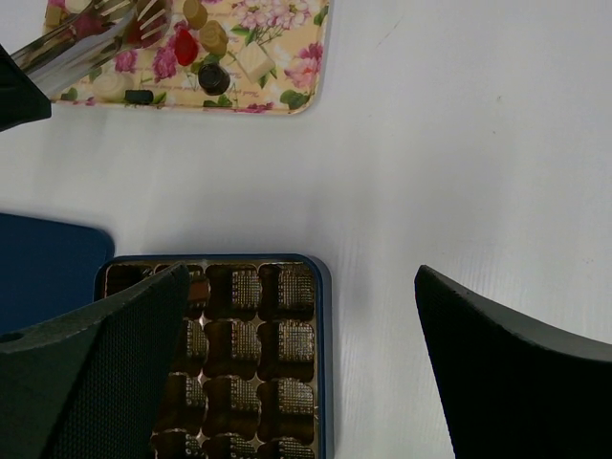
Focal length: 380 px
> Would the horizontal pixel coordinate of the centre be larger than that of the dark blue lid located at (52, 260)? Format: JSON
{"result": "yes"}
> Suppose a hand presses on the camera-view left side of the dark blue lid located at (52, 260) and shoves it sideways; will the dark blue lid located at (52, 260) go away from the gripper or toward the gripper? Format: JSON
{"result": "toward the gripper"}
